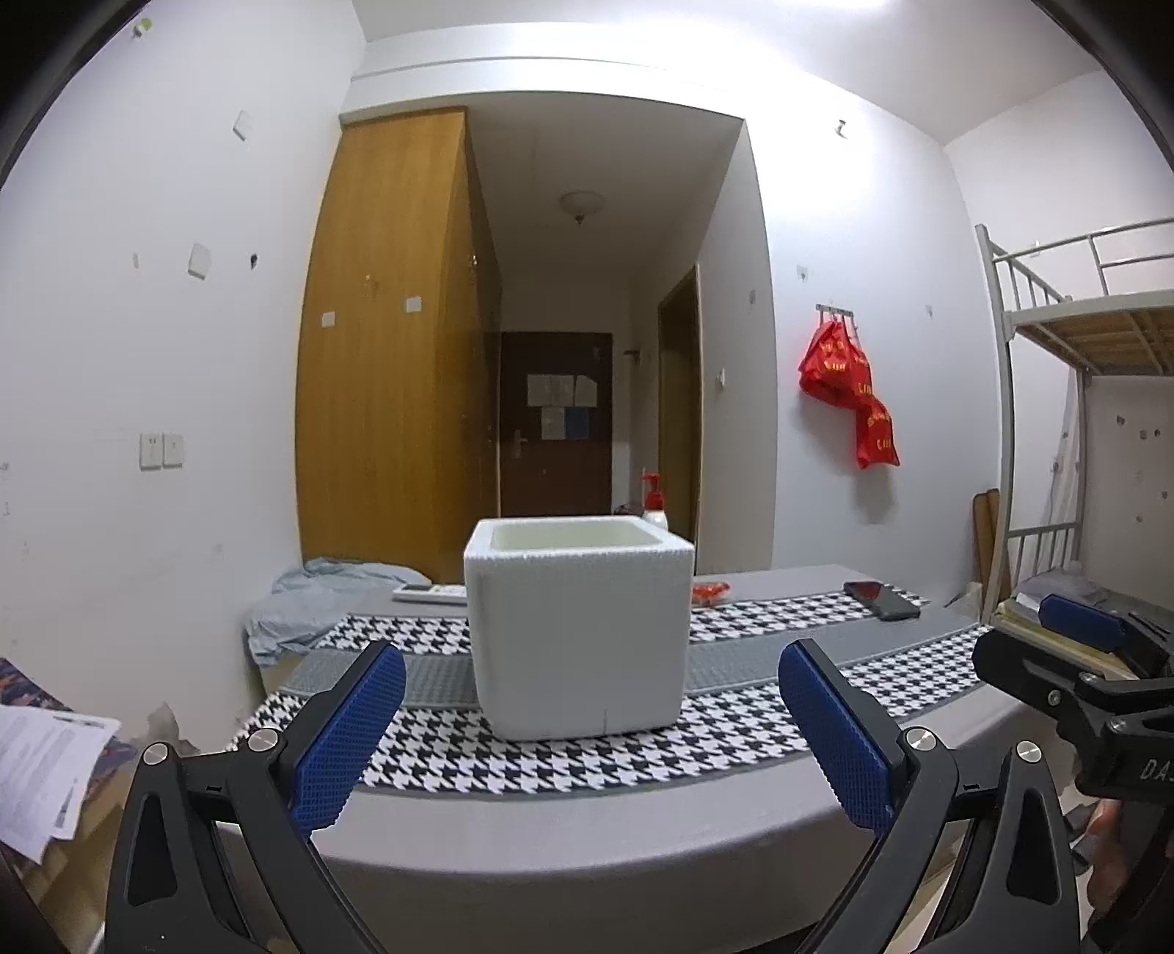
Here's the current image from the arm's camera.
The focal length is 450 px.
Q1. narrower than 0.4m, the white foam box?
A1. Yes.

